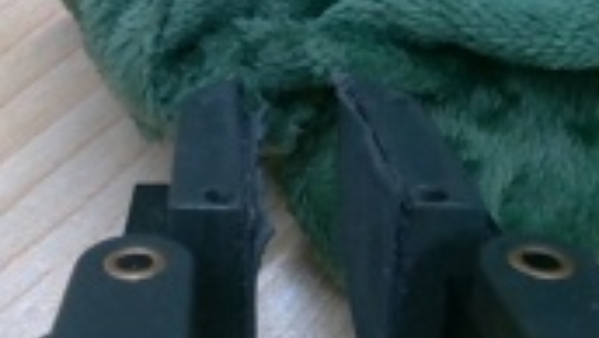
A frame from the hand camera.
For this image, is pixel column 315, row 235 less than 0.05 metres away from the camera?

no

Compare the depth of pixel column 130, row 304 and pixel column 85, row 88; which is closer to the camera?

pixel column 130, row 304

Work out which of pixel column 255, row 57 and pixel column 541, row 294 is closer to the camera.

pixel column 541, row 294

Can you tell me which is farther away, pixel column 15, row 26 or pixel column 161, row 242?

pixel column 15, row 26

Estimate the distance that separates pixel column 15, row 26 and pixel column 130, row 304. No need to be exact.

0.11 metres

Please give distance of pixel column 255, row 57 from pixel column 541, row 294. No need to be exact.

0.04 metres

